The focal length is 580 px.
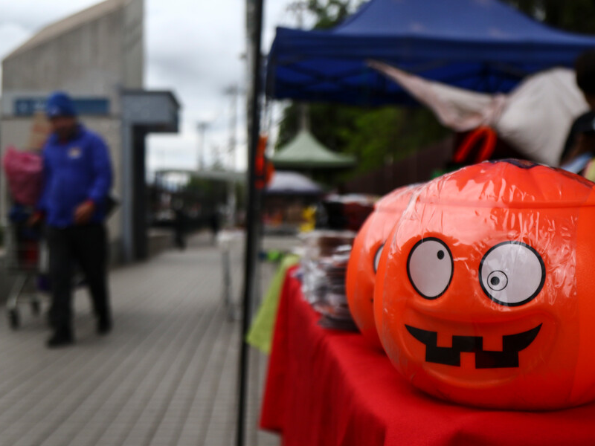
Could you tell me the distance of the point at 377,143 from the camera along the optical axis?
1838 centimetres

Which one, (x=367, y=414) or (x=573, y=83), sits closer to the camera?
(x=367, y=414)

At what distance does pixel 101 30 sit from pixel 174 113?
2416 mm

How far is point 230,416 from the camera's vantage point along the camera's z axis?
3.58m

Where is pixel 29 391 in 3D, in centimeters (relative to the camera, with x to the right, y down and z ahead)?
(-181, 114, 394)

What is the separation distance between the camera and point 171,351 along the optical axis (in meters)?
5.11

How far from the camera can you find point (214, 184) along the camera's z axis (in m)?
48.5

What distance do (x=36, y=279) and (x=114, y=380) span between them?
2565mm

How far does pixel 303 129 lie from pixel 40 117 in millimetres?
12584

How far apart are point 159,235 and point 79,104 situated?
6046mm

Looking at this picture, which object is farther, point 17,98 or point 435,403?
point 17,98

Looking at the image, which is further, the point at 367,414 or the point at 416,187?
the point at 416,187

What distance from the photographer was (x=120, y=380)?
4253mm

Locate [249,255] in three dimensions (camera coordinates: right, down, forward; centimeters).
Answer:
(-18, 12, 220)

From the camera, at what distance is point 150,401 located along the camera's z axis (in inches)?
150

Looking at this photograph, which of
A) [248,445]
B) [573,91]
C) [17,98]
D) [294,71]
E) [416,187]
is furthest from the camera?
[17,98]

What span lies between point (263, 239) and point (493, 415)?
6.18 m

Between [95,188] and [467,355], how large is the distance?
4486 millimetres

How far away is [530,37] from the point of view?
16.4ft

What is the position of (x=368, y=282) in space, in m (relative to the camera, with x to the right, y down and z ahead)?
(0.16, 0.14, 1.35)

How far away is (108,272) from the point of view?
11.6m

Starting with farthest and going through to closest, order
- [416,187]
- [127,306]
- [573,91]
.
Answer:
[127,306] > [573,91] > [416,187]

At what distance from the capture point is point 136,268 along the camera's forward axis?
41.3 ft
